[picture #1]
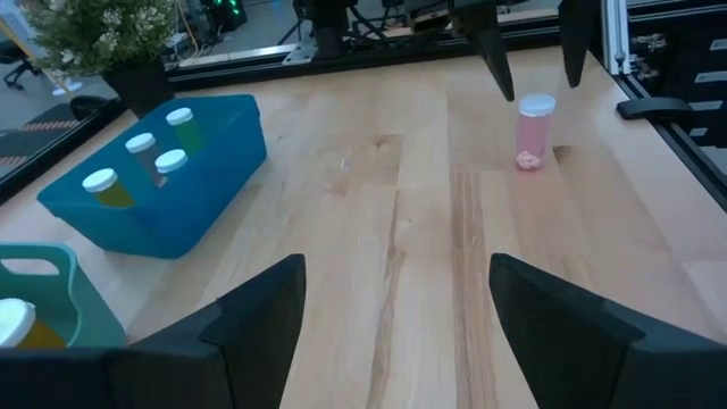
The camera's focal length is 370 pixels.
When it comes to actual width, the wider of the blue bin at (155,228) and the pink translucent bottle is the blue bin.
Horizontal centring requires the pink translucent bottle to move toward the left.
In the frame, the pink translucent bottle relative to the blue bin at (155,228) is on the right.
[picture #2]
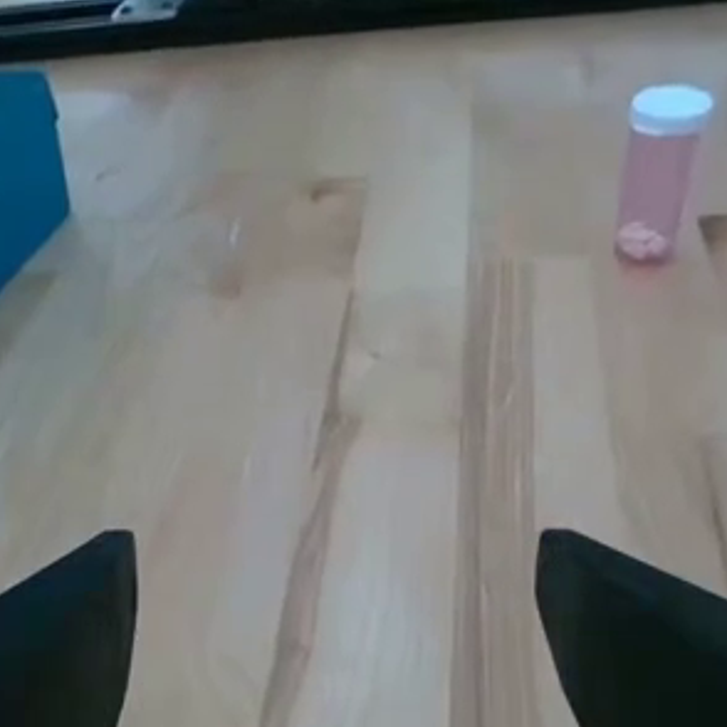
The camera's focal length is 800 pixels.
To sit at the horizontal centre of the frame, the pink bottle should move left.
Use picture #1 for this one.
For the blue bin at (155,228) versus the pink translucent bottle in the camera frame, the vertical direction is down.
